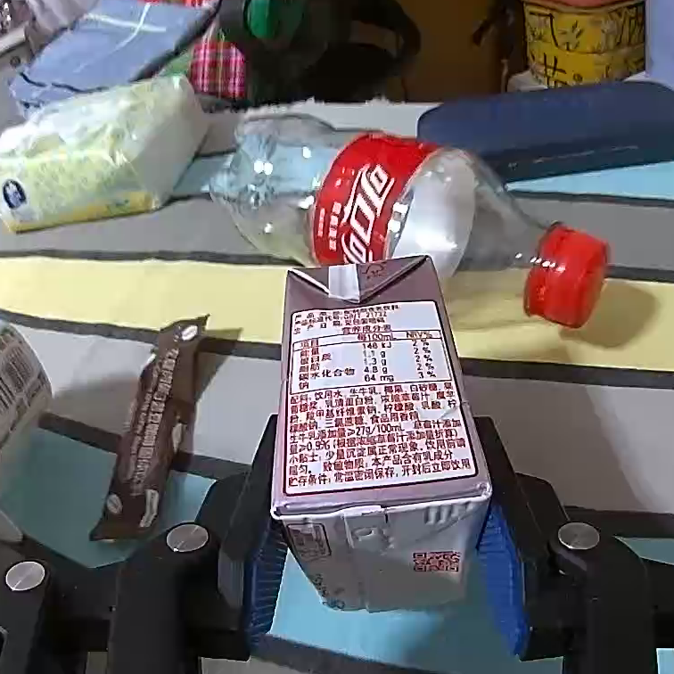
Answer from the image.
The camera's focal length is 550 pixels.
Getting the dark blue case located at (612, 123) to the red-capped plastic bottle means moving it which way on screen, right or left? left
Going by the image alone, is the carton located at (379, 472) on the right or the left of the dark blue case located at (612, 123)? left
On screen, relative to the carton located at (379, 472), is the dark blue case located at (612, 123) up or down? up
Is the carton located at (379, 472) less than 7 cm wide? yes
